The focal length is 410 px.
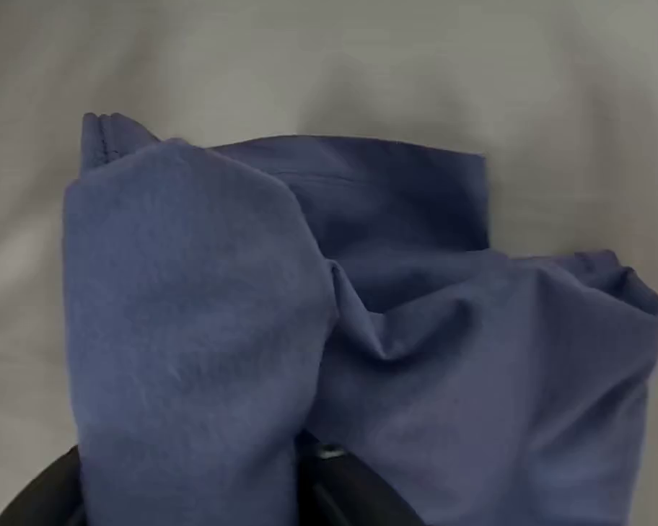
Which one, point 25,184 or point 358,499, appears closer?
point 358,499

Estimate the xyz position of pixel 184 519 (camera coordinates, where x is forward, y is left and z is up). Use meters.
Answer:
(0.068, 0.025, -0.052)

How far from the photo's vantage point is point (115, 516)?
0.213ft

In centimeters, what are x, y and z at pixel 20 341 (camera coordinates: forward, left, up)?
(18.9, 17.7, -4.8)

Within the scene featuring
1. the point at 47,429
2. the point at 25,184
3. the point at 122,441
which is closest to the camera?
the point at 122,441

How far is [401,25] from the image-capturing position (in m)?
0.188

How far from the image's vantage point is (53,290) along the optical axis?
18.8 centimetres

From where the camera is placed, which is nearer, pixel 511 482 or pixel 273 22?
pixel 511 482

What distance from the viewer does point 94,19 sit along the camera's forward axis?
0.736ft

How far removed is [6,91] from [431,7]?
30.3cm

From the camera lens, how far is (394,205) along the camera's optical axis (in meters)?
0.162

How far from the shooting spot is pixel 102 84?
0.687 feet

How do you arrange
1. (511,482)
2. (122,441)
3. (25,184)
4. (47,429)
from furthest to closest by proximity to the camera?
(25,184), (47,429), (511,482), (122,441)

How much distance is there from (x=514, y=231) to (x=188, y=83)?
17.5cm

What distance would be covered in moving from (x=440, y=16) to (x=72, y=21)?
255 mm

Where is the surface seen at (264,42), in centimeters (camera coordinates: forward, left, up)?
(19.7, 2.8, 11.7)

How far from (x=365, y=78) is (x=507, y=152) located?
0.240 ft

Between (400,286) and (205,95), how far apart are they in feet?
0.446

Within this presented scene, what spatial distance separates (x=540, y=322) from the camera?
14.8cm

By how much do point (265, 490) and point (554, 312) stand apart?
0.125m

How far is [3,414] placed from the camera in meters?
0.187

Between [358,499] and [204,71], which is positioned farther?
[204,71]

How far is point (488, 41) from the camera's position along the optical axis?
181 millimetres
